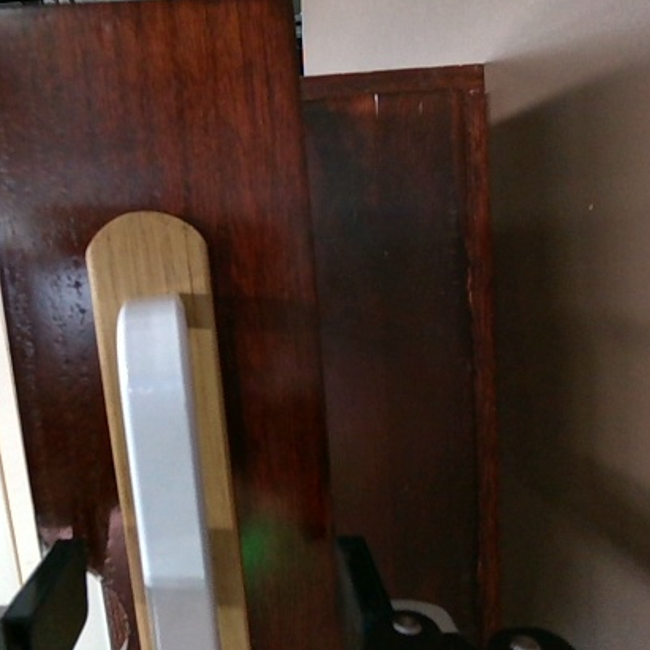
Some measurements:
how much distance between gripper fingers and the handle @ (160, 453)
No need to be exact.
5 cm

